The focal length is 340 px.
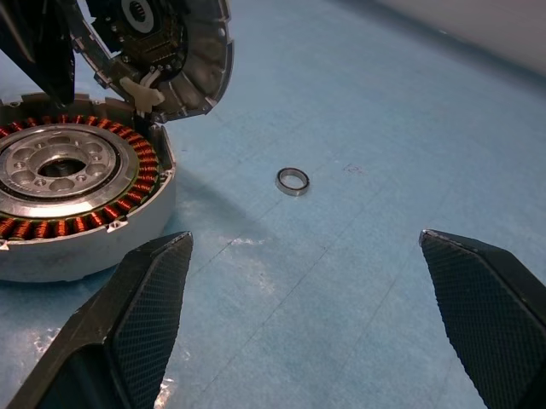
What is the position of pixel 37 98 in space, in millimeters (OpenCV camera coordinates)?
(-112, -52, 162)

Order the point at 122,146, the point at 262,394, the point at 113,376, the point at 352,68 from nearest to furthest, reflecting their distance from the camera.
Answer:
the point at 113,376, the point at 262,394, the point at 122,146, the point at 352,68

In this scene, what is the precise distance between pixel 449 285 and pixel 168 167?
0.401ft

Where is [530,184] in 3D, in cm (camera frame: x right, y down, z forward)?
(21.3, -1.6, 27.2)

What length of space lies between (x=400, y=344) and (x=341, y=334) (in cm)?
2.8

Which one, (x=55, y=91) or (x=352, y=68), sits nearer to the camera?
(x=55, y=91)

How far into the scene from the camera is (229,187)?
196 mm

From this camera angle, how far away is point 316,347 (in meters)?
0.144

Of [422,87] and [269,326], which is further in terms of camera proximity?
[422,87]

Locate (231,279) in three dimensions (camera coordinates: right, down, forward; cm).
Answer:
(-1.7, 3.5, 15.8)

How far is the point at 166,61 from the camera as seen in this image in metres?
0.146

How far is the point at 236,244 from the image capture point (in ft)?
0.560

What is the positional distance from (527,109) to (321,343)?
1.288 ft

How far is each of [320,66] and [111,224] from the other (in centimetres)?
27.7

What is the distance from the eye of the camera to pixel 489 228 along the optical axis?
0.223 m

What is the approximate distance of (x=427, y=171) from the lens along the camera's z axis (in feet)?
0.824

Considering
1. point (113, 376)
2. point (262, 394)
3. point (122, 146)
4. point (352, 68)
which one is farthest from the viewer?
point (352, 68)

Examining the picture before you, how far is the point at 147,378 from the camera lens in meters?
0.070

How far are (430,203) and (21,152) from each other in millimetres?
233

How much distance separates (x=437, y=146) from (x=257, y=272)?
8.09 inches

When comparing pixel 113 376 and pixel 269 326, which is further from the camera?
pixel 269 326

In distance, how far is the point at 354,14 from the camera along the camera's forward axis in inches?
18.95

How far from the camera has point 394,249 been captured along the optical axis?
0.190 metres
